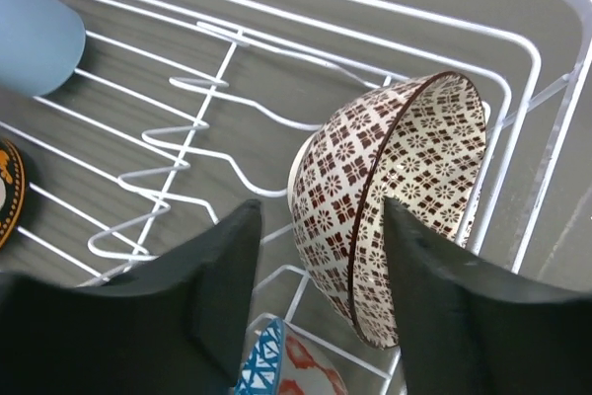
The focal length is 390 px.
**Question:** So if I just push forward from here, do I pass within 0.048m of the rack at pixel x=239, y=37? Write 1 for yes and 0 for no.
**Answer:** 0

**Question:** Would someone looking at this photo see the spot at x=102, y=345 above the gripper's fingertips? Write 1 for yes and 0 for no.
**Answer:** 0

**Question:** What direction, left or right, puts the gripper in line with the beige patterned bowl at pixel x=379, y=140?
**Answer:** right

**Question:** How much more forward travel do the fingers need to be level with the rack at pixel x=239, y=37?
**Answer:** 16.8cm

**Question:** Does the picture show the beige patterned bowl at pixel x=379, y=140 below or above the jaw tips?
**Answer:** above

